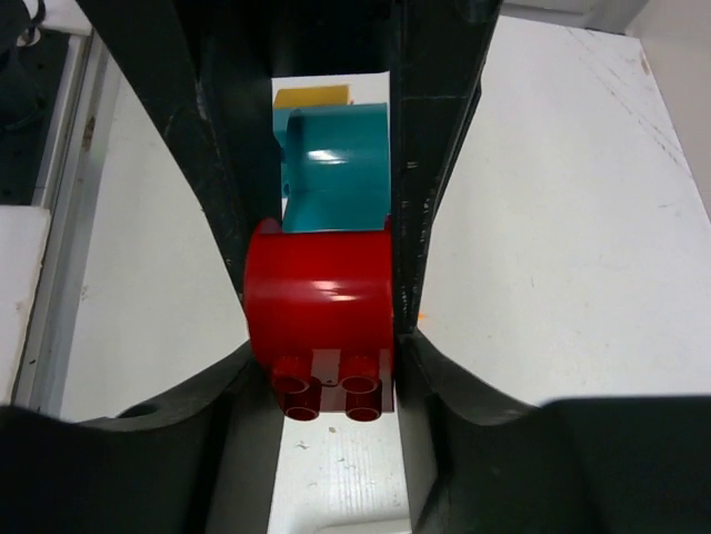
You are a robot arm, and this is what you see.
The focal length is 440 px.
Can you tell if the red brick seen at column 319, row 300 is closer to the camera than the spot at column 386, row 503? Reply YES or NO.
YES
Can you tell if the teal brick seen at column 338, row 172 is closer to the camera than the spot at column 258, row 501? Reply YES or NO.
NO
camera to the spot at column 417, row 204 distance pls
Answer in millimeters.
The camera is 93 millimeters from the spot at column 417, row 204.
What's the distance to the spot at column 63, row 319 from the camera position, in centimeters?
About 35 centimeters from the camera.
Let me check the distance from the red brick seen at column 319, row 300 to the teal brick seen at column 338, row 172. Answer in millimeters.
About 55 millimeters.
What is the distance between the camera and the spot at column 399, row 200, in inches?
Depth: 4 inches.
